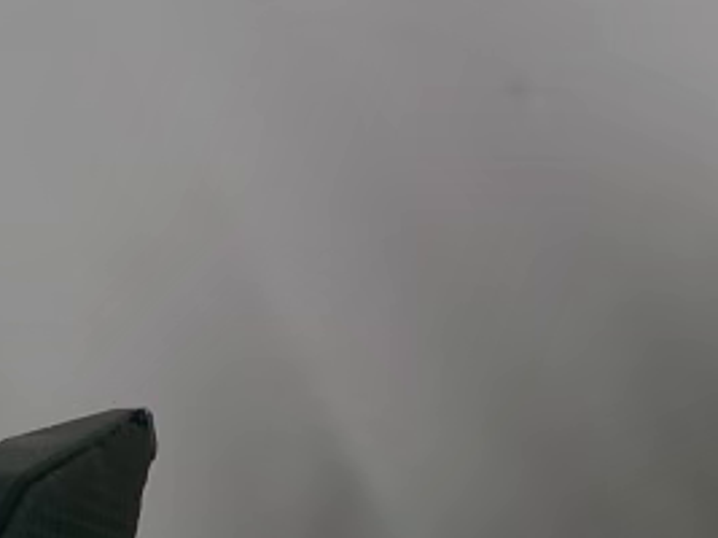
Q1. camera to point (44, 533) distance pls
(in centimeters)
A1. Maybe 7.5 cm.

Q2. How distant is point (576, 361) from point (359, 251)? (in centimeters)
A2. 3.8 cm or so.

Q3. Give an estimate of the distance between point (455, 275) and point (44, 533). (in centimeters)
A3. The distance is about 9.2 cm.

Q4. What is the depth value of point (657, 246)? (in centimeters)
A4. 15.5 cm from the camera.

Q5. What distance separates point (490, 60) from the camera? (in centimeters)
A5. Approximately 18.0 cm.

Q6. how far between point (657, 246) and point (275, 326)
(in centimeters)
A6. roughly 5.7 cm

